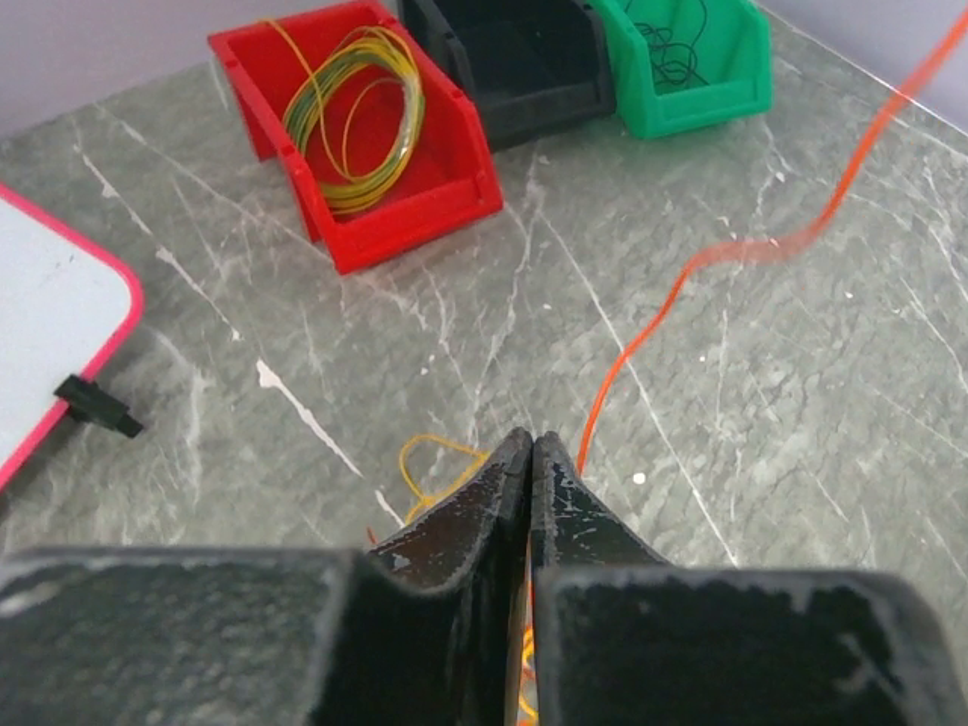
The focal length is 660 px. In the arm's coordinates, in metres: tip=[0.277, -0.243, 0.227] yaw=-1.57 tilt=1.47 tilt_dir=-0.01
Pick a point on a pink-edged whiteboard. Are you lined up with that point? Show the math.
Pink-edged whiteboard: at (31, 295)
Going straight down, the gripper lands at: (498, 635)
Offset right in the picture ~ -0.243 m
Offset up in the picture ~ 0.133 m
Picture right, in the arm's axes = (cos(yaw), sin(yaw)) = (cos(-1.57), sin(-1.57)) = (0.001, -1.000)
Picture up, in the arm's axes = (-sin(yaw), cos(yaw)) = (1.000, 0.001)
Move = offset right * picture right + offset up * picture up = -0.243 * (0.001, -1.000) + 0.133 * (1.000, 0.001) = (0.133, 0.243) m
Goal = tip + move = (0.277, -0.243) + (0.133, 0.243) = (0.410, 0.000) m
Length of the move = sqrt(0.133**2 + 0.243**2) = 0.277 m
Lined up (within 0.02 m)? 0.277 >= 0.02, so no
